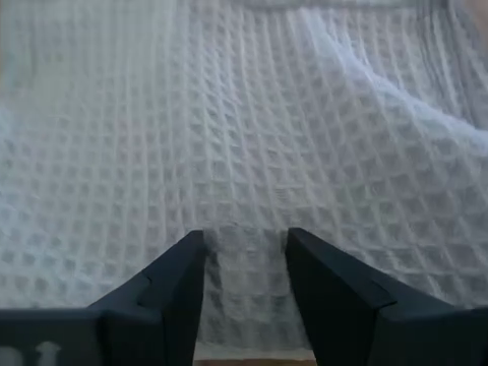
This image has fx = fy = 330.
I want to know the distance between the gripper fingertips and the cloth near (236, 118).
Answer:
Straight-line range from the fingertips to the cloth near (236, 118): 5.4 cm.
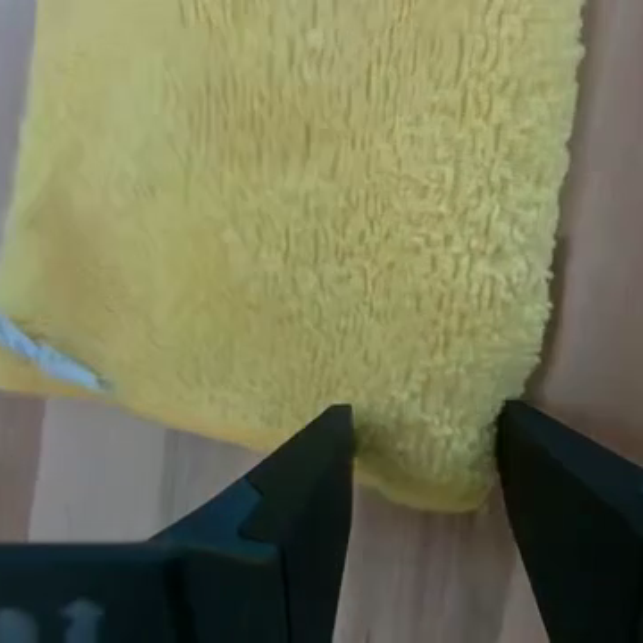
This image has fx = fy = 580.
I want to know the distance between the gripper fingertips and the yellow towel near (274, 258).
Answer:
Straight-line range from the fingertips to the yellow towel near (274, 258): 4.9 cm.
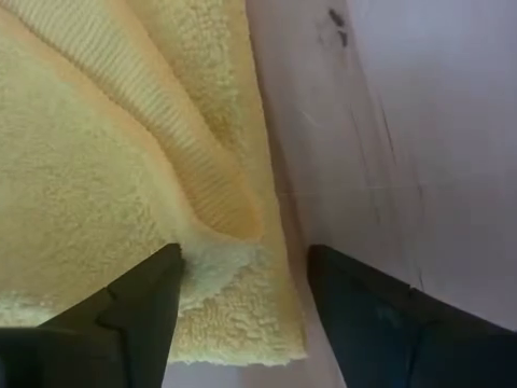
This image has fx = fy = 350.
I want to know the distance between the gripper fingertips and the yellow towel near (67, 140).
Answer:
Straight-line range from the fingertips to the yellow towel near (67, 140): 6.9 cm.
